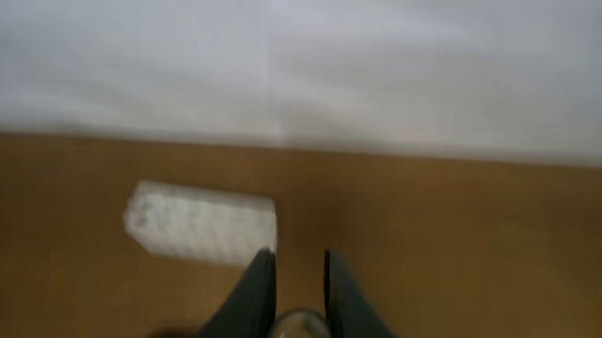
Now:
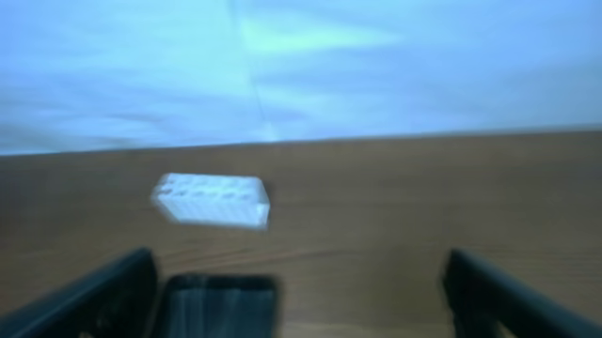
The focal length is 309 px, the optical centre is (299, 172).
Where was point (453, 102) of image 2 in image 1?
[508, 120]
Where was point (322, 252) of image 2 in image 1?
hidden
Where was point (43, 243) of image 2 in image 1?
out of view
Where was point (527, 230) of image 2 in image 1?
[580, 283]
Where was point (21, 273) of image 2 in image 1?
out of view
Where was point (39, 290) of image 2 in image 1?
out of view
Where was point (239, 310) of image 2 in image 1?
out of view
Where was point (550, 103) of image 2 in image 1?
out of view
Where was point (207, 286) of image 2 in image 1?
out of view
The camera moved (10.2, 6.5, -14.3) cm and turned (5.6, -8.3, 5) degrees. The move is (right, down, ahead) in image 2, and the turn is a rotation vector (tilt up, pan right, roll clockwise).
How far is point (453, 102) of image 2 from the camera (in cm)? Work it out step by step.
Same point in image 1: (508, 120)
Lens distortion: small
Corrected for the turn = (508, 120) rotated by (-5.6, 8.3, -5) degrees = (572, 125)
Shift in x = 572 − 453 = 119 px
Pixels from centre = 572 − 299 = 273 px
Depth = (focal length × move right − pixels from centre × move ahead) ÷ shift = (309 × 10.2 − 273 × (-14.3)) ÷ 119 = (3151.8 − (-3903.9)) ÷ 119 = 7055.7 ÷ 119 = 59.3 cm
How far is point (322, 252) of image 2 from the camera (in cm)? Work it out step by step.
Same point in image 1: hidden, so can't triangulate
Depth by eye ≈ 52.7 cm
